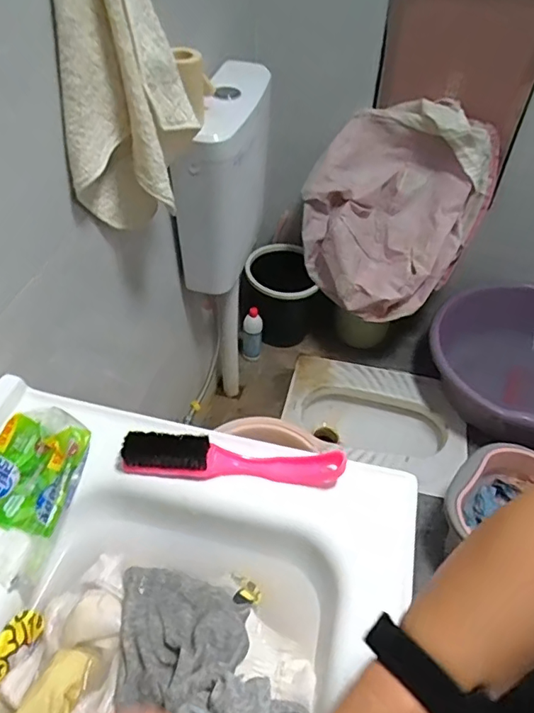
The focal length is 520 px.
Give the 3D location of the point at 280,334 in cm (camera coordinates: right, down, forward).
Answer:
(4.5, -7.1, 171.9)

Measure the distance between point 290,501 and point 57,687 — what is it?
25.3 centimetres

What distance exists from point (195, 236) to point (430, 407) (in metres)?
0.961

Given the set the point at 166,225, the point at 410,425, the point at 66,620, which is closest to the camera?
the point at 66,620

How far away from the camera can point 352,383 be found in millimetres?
1687

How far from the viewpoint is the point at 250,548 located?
0.531 metres

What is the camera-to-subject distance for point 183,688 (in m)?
0.399

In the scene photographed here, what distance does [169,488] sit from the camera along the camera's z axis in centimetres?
53.8

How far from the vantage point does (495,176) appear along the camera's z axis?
1383mm

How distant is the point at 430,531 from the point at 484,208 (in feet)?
2.853

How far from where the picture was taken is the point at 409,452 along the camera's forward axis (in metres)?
1.727

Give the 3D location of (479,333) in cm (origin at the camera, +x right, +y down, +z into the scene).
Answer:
(64.9, -7.0, 160.0)

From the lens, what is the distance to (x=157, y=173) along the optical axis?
0.697 metres

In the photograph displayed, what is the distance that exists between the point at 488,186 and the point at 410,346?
706mm

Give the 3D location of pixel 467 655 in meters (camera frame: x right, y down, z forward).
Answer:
(0.102, 0.151, 0.265)

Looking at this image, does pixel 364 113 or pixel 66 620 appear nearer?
pixel 66 620

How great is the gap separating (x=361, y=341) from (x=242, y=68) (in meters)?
0.940

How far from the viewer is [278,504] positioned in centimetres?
52.5

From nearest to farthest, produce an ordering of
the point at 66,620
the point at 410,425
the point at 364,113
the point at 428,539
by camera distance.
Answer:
the point at 66,620 → the point at 428,539 → the point at 364,113 → the point at 410,425

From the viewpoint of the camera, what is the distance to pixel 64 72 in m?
0.603

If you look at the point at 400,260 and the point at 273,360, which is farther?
the point at 273,360

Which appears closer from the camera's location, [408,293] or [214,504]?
[214,504]

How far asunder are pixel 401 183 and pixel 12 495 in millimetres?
1280
